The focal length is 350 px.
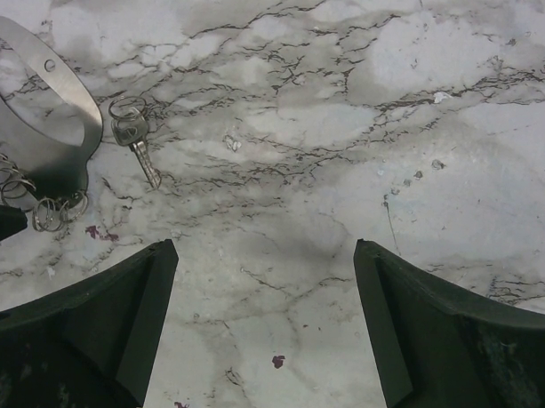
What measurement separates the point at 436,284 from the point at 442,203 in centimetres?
12.0

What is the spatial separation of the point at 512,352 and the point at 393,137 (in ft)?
0.542

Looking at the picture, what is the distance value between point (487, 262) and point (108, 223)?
0.239 meters

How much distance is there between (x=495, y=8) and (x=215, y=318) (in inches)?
9.60

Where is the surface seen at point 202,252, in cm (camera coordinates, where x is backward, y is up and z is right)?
(-22.6, -3.2, -4.5)

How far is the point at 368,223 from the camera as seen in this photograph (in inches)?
8.11

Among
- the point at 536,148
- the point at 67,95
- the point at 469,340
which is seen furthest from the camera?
the point at 67,95

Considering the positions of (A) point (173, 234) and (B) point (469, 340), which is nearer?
(B) point (469, 340)

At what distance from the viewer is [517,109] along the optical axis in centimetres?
18.7

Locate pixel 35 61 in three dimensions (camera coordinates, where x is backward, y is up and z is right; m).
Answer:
(-0.236, 0.096, -0.161)

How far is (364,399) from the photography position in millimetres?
215

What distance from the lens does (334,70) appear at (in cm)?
20.2

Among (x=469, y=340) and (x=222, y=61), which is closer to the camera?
(x=469, y=340)

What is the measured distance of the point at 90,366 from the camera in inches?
3.32

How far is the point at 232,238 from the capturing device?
222 millimetres

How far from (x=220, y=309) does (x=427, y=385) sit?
16.5 cm

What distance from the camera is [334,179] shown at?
20.7 centimetres

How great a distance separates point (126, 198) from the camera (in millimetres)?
232

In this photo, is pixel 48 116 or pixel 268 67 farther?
pixel 48 116

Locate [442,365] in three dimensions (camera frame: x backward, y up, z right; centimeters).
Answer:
(-7.2, -3.4, 3.6)

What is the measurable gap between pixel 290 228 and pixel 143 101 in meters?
0.124

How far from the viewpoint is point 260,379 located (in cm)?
22.6

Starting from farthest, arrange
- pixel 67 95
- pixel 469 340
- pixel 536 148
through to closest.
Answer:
1. pixel 67 95
2. pixel 536 148
3. pixel 469 340
